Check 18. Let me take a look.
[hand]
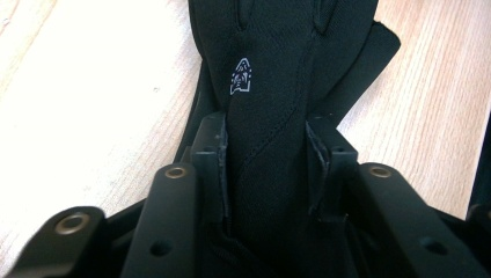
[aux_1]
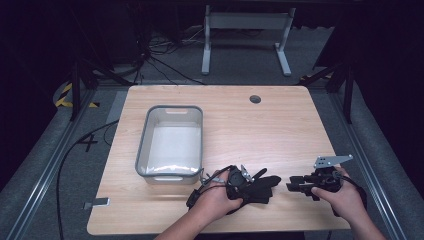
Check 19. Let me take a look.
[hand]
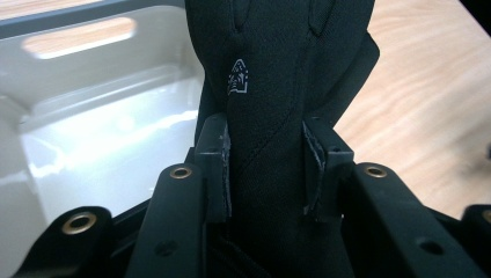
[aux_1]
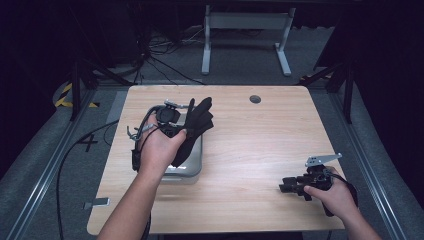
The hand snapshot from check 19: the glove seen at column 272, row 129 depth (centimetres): 9.4
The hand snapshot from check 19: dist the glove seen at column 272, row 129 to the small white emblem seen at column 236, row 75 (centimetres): 2.5
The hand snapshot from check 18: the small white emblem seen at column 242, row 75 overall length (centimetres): 1.2
